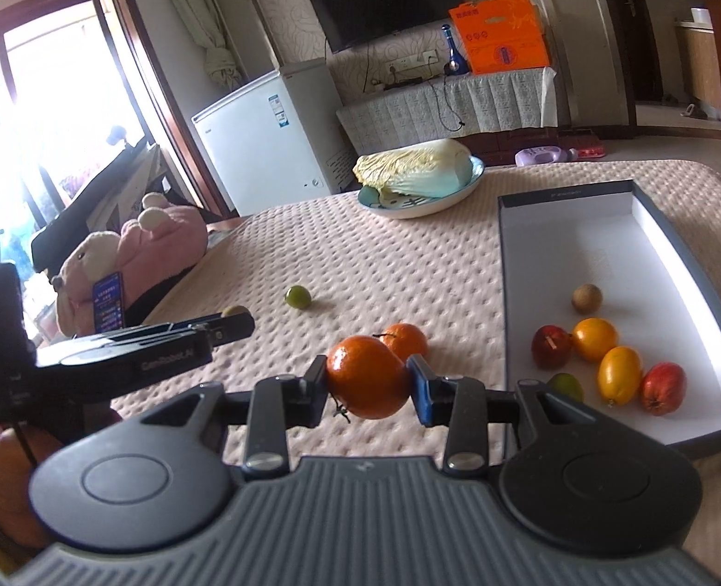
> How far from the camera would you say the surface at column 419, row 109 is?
In this image, the depth of the surface at column 419, row 109 is roughly 1.59 m.
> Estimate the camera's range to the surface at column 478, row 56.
In camera coordinates, the surface at column 478, row 56 has a depth of 1.30 m.
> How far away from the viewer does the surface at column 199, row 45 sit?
The depth of the surface at column 199, row 45 is 1.93 m.
